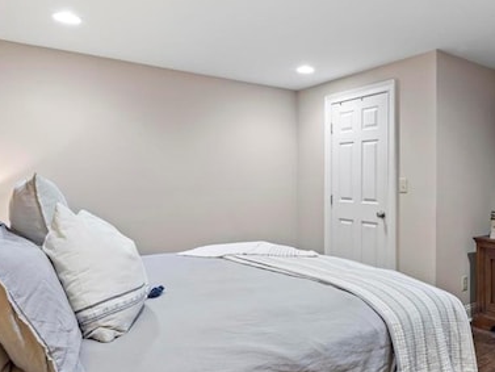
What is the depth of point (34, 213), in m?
1.64
